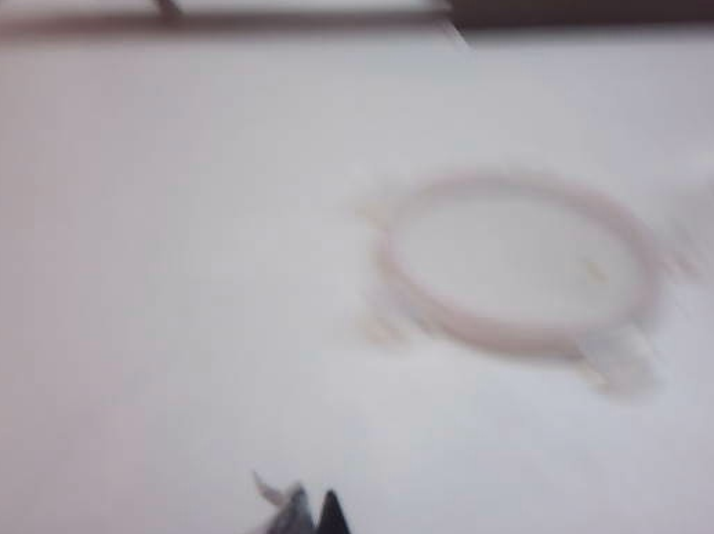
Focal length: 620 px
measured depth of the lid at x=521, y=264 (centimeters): 34.7
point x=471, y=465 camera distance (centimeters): 24.8
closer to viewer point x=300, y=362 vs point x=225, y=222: point x=300, y=362
